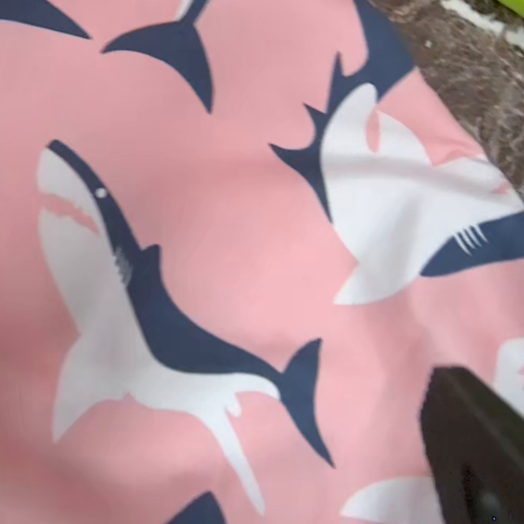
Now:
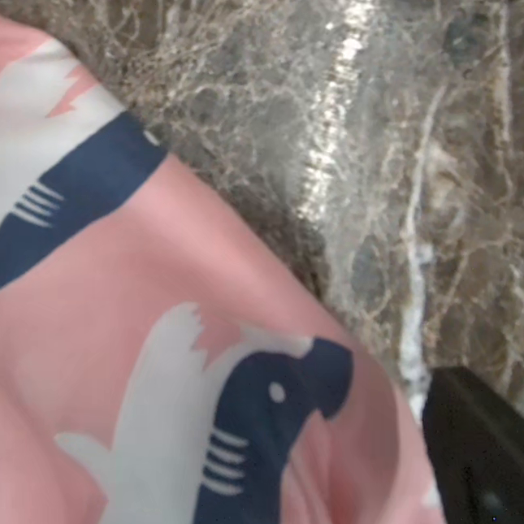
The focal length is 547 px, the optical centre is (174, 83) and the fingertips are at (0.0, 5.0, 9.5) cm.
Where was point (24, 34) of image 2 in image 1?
[472, 145]
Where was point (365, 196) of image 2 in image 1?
out of view
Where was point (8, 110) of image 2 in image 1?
[463, 180]
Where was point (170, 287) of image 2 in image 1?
out of view
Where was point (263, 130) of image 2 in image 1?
out of view
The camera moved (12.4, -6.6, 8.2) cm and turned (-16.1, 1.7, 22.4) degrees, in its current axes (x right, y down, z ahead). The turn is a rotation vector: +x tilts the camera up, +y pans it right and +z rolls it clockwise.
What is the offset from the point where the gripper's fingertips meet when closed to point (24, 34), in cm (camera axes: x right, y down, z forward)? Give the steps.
Same point in image 1: (472, 145)
Lens distortion: small
Corrected for the turn = (472, 145) rotated by (16.1, -1.7, -22.4) degrees = (433, -125)
Parallax in x = 433 − 24 = 409 px
Pixels from centre = 433 − 174 = 259 px
Depth = (focal length × move right − pixels from centre × move ahead) / parallax = (547 × 12.4 − 259 × 8.2) / 409 = (6782.8 − 2123.8) / 409 = 4659 / 409 = 11.4 cm
Right of the camera = (x − centre x) × depth / focal length = (24 − 174) × 11.4 / 547 = -3.1 cm
Down from the camera = (y − centre y) × depth / focal length = (34 − 83) × 11.4 / 547 = -1.0 cm
Offset = (right, down, depth) − fingertips = (-3.1, -1.0, 11.4) − (0.0, 5.0, 9.5) = (-3.1, -6.0, 1.9) cm
If I closed now, would that point be between the fingertips? no
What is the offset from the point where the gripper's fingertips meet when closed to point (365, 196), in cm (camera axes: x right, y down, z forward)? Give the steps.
Same point in image 1: out of view, so can't triangulate
Estimated depth ≈ 13.0 cm
Right of the camera ≈ 4.6 cm
Down from the camera ≈ 2.5 cm
Offset = (right, down, depth) − fingertips = (4.6, 2.5, 13.0) − (0.0, 5.0, 9.5) = (4.6, -2.5, 3.5) cm
If I closed now, would that point be between the fingertips? no
